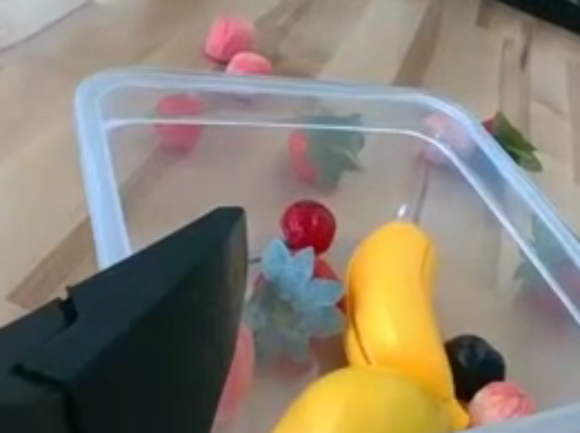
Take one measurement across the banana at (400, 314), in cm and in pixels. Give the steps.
Physical size: about 3.1 cm
Opposite edges: (348, 321), (434, 310)
Apparent size = sqrt((434 - 348)^2 + (321 - 310)^2) = 87 px
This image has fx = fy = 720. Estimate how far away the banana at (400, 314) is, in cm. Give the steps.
Distance from the camera = focal length * physical size / apparent size = 720 * 3.1 / 87 = 25.7 cm
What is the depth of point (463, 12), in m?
0.647
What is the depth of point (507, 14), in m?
0.677
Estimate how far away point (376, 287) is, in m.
0.259
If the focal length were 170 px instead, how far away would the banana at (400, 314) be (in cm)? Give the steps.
Distance from the camera = focal length * physical size / apparent size = 170 * 3.1 / 87 = 6.1 cm
